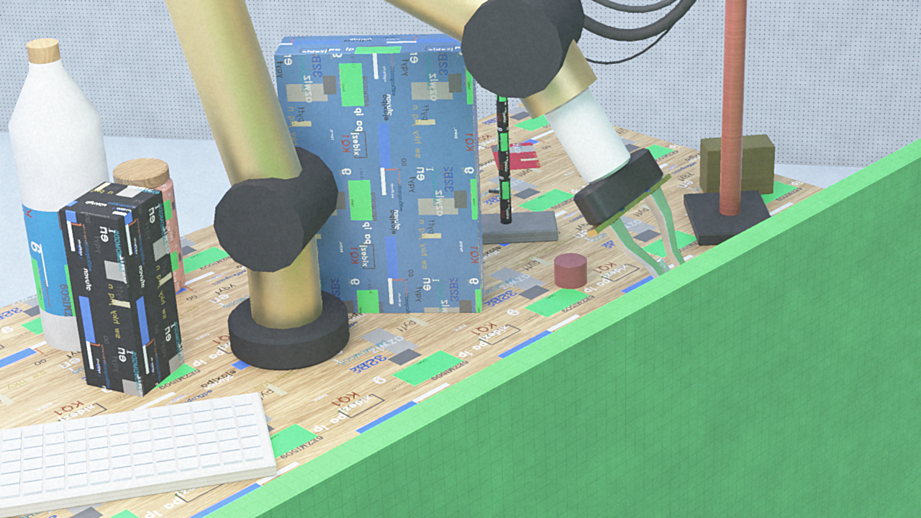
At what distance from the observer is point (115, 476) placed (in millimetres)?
1429

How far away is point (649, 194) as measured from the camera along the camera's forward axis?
151.7cm

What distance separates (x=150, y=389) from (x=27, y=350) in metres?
0.169

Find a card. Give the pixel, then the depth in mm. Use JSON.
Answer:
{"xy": [519, 156], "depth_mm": 2092}

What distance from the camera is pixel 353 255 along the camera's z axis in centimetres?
169.4

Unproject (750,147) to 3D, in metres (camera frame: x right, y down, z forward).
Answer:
(0.337, -0.130, 1.929)

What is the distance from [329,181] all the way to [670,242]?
342 mm

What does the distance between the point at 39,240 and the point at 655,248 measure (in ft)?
2.172

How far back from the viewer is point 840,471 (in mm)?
1274

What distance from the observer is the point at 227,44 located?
1514 mm

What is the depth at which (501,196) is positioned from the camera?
1860mm

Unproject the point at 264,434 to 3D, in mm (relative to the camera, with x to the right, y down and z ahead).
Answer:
(-176, 158, 1486)

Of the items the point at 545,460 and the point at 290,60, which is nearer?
the point at 545,460

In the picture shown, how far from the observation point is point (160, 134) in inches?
185.36

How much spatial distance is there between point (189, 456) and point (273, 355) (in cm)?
18.3

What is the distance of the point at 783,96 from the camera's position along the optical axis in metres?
4.271

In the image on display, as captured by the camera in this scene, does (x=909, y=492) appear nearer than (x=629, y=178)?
Yes

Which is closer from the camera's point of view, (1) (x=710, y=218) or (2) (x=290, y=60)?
(2) (x=290, y=60)

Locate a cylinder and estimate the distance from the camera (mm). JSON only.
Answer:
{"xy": [570, 270], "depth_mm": 1743}
